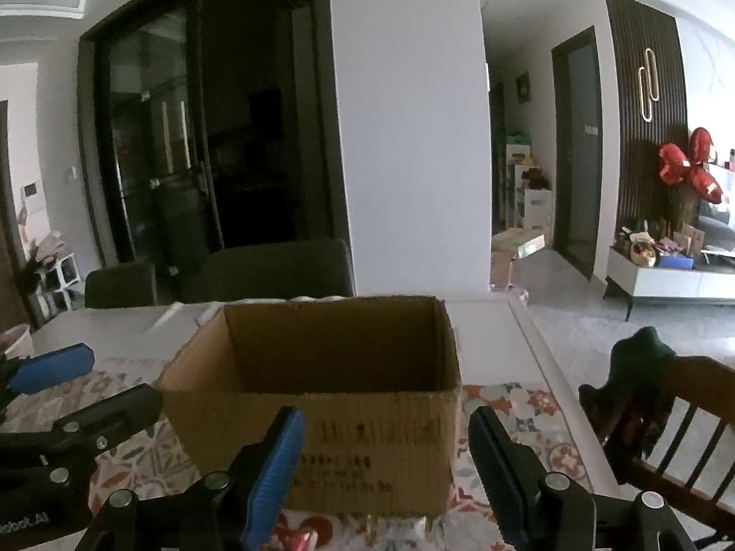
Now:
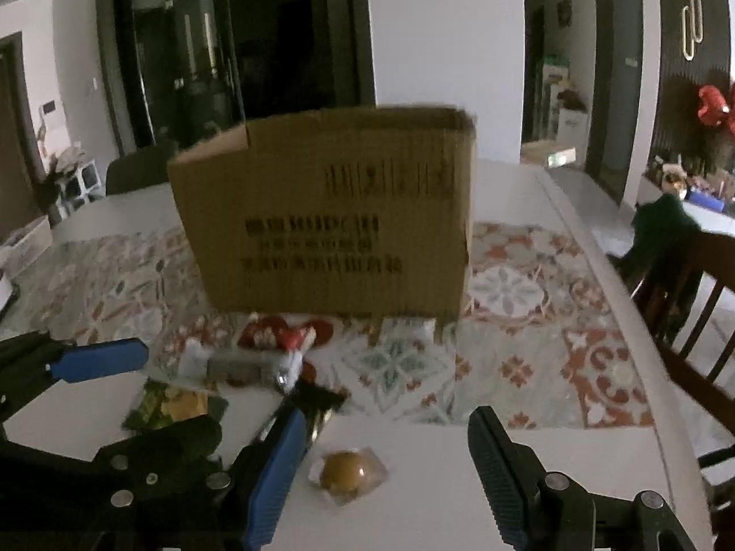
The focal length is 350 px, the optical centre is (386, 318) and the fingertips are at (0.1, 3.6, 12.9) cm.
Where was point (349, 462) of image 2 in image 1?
out of view
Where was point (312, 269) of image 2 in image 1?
[309, 486]
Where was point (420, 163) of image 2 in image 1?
[407, 423]
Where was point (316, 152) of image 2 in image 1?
[306, 408]
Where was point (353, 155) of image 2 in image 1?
[342, 415]
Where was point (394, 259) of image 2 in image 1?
[385, 483]
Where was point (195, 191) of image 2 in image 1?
[189, 417]
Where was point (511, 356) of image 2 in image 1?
[493, 543]
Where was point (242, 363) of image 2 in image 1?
out of view
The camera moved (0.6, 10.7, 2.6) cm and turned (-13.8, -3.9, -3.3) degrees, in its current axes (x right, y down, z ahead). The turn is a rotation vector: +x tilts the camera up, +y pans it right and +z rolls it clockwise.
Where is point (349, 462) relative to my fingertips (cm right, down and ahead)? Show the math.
Match in image 1: out of view, so can't triangulate
Depth by eye ≈ 18.1 cm
Right of the camera ≈ -2.1 cm
Down from the camera ≈ 7.9 cm
From the fingertips = (right, down, depth) − fingertips = (-2.1, 7.9, 18.1) − (0.1, 3.6, 12.9) = (-2.2, 4.3, 5.2) cm
Is that point where the fingertips would close? no
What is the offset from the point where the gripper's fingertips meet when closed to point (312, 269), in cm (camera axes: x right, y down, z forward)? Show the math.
Match in image 1: (309, 486)
Lens distortion: too large to triangulate
Depth by eye ≈ 26.2 cm
Right of the camera ≈ -5.7 cm
Down from the camera ≈ -3.7 cm
From the fingertips = (right, down, depth) − fingertips = (-5.7, -3.7, 26.2) − (0.1, 3.6, 12.9) = (-5.8, -7.3, 13.3) cm
Is that point where the fingertips would close? no
